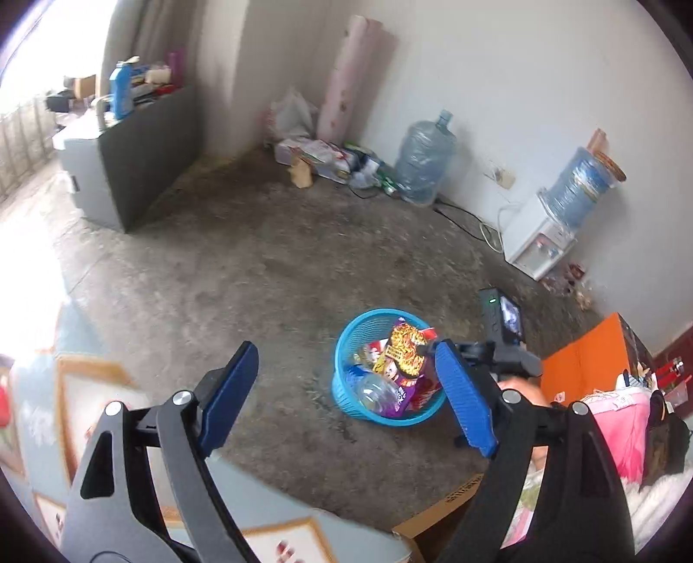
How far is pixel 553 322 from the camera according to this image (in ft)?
3.582

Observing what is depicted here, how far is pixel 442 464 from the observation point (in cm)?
58.0

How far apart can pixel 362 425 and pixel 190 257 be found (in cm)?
73.0

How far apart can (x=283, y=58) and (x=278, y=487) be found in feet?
5.361

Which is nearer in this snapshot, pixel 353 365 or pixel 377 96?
pixel 353 365

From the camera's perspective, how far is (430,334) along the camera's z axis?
0.527m

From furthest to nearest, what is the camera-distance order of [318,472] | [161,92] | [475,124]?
[475,124]
[161,92]
[318,472]

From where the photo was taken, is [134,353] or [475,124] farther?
[475,124]

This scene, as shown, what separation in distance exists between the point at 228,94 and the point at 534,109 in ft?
4.728

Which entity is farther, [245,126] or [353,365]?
[245,126]

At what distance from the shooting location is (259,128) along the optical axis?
1147 mm

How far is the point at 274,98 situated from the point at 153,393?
1344 mm

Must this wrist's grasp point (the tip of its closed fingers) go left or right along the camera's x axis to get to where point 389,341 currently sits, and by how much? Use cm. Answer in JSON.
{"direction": "right", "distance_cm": 8.2}

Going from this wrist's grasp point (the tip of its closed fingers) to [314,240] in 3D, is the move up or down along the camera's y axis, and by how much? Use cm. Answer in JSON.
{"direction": "up", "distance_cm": 16.3}

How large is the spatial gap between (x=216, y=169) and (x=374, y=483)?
1337mm

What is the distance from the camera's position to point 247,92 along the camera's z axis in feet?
3.037

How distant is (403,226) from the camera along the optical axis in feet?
3.755

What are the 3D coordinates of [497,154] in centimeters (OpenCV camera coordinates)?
(78.4, -63.9, 113.7)

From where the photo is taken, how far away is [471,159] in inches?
48.20

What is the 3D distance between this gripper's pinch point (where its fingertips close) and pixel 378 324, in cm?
47.7

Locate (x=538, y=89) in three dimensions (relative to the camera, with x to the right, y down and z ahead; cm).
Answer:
(92.2, -90.9, 79.9)

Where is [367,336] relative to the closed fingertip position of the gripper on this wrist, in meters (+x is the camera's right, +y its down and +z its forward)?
(0.043, 0.110, 0.491)

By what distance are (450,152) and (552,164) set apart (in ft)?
1.965

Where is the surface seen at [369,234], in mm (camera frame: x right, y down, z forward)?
(80, -164, 1046)

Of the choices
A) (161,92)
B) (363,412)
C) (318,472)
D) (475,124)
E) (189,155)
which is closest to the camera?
(363,412)

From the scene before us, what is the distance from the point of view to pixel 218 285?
73.7cm

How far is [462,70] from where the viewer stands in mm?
922
